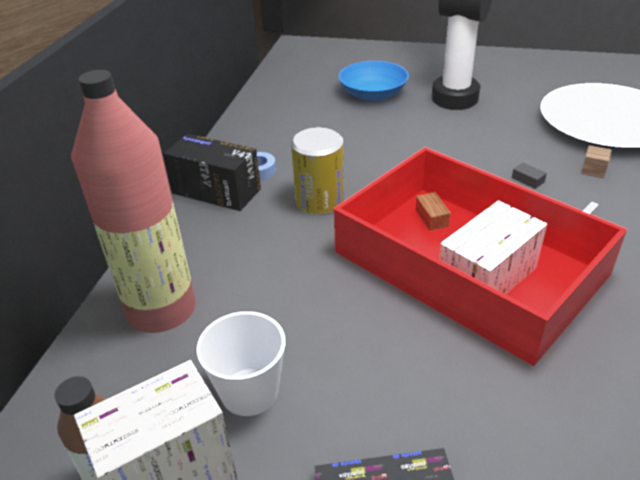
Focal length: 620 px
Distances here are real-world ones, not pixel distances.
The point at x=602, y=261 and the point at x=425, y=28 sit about 3250 mm from each other.
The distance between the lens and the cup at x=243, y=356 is 688 mm.
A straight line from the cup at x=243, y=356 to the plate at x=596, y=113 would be 808 mm long.
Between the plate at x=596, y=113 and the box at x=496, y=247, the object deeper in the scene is the plate.
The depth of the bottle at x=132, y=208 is 636 mm.
